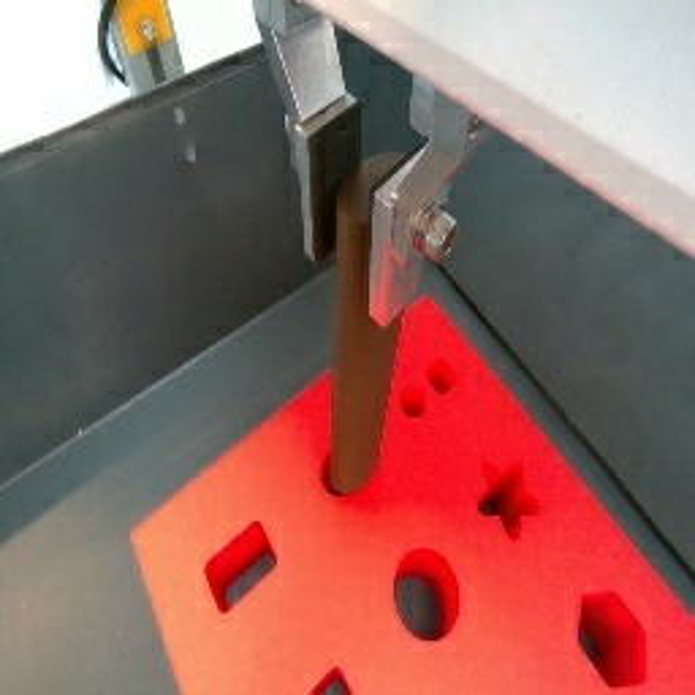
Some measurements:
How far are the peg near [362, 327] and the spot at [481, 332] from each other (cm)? ~22.4 centimetres
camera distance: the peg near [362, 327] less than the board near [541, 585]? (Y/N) Y
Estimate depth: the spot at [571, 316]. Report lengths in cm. I'd say 31.9 centimetres.
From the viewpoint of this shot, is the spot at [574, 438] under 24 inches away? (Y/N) Y
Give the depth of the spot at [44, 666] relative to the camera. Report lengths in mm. Its depth is about 252 millimetres.
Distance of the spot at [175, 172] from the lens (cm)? I'd say 28.6 centimetres.
